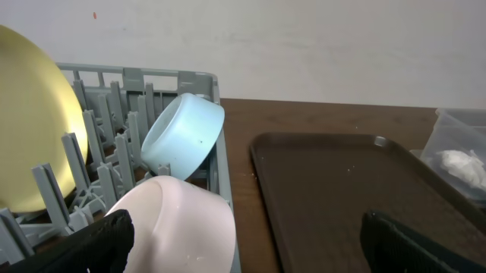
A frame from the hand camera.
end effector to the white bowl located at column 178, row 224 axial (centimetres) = 3.2
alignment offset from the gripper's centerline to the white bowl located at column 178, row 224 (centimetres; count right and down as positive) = -3.6, 3.2
